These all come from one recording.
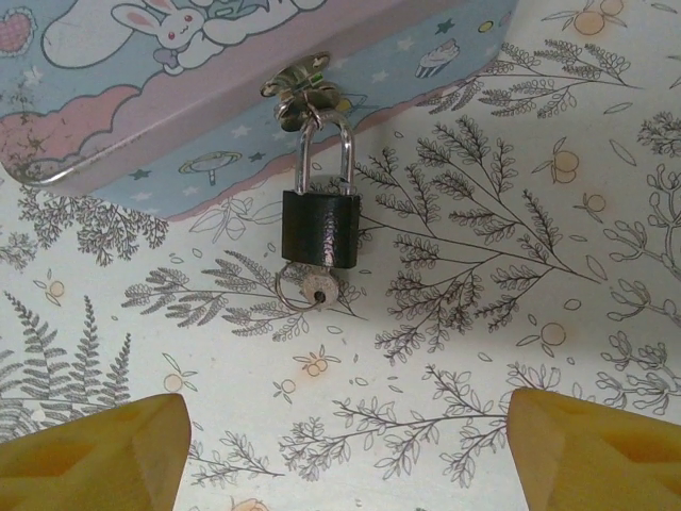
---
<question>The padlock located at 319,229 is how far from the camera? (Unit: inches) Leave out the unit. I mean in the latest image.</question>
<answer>6.2</answer>
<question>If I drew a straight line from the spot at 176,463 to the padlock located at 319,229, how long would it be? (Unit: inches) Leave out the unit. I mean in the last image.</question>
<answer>3.7</answer>
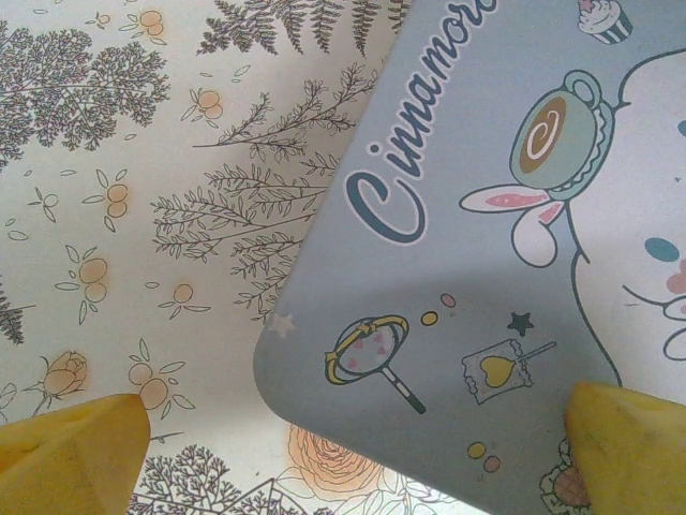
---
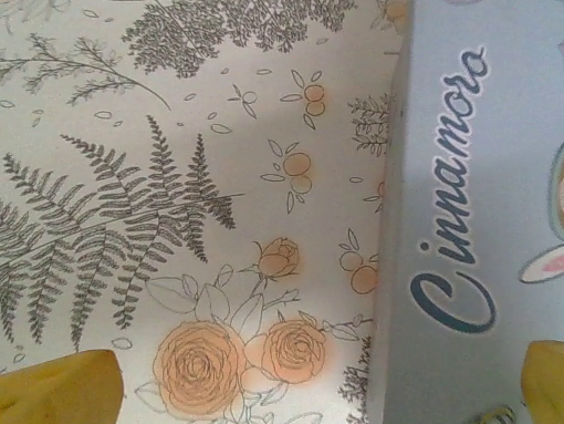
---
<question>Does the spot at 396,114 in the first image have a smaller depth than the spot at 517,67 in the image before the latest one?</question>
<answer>Nope</answer>
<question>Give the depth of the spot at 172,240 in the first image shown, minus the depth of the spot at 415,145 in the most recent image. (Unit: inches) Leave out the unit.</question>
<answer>2.7</answer>
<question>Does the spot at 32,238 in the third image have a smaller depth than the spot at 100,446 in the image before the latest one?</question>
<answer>Nope</answer>
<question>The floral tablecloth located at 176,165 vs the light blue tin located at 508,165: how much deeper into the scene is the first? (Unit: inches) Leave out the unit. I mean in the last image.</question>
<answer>3.7</answer>
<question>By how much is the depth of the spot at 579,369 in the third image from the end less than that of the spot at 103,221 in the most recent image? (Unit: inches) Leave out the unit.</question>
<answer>1.9</answer>
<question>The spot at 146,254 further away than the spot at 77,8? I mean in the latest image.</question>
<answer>Nope</answer>
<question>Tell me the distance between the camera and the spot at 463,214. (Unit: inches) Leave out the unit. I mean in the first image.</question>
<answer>6.8</answer>
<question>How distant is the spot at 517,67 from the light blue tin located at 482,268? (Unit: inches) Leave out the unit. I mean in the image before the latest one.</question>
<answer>2.2</answer>
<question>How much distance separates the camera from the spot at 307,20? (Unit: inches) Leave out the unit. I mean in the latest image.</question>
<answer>8.6</answer>
